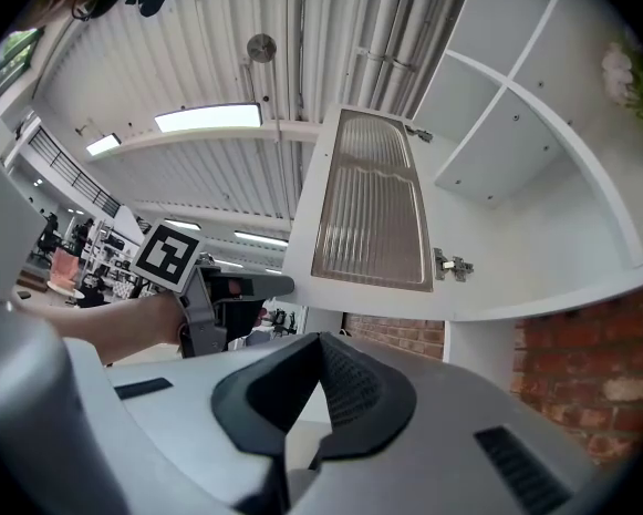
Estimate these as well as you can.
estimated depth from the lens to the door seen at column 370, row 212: 305 mm
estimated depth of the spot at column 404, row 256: 277 mm
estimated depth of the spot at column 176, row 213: 3126 mm
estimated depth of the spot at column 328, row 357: 96 mm
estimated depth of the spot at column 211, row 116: 981 mm
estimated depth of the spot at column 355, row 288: 255 mm
